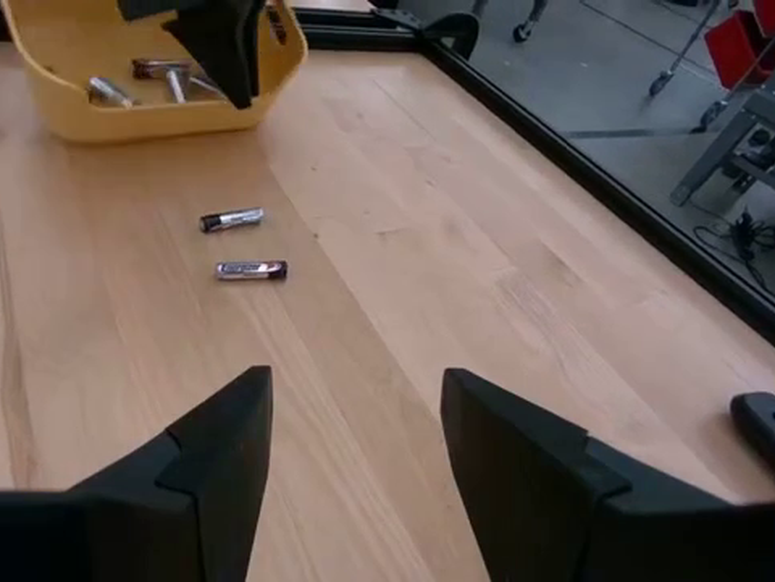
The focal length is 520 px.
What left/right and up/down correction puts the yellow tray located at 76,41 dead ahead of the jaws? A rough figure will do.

left by 20 centimetres / up by 10 centimetres

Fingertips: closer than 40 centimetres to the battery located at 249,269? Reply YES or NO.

YES

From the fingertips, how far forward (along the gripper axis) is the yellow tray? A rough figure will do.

about 35 centimetres

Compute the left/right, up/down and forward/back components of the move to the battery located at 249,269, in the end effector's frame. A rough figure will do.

left by 5 centimetres / down by 4 centimetres / forward by 20 centimetres

